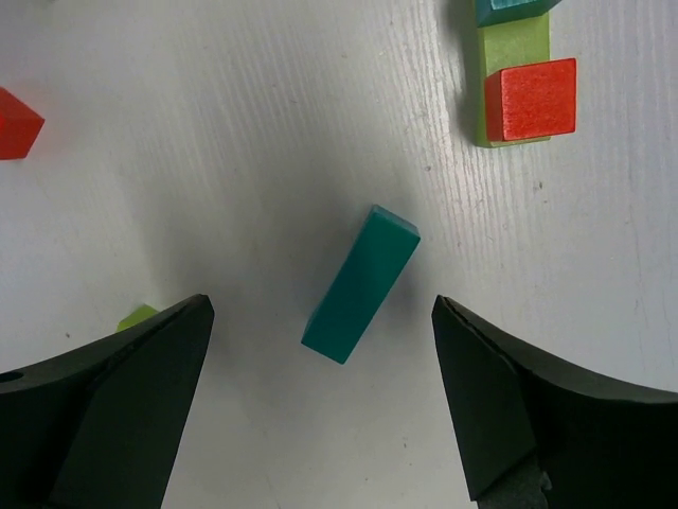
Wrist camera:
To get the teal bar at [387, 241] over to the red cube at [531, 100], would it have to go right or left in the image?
Right.
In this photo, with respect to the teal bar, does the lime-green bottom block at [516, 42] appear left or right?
Right.
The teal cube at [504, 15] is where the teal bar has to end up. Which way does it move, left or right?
Right.
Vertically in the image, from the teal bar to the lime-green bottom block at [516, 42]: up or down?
Up.
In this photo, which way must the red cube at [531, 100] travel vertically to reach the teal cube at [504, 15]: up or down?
Up.
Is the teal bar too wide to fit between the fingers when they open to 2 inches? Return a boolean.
False
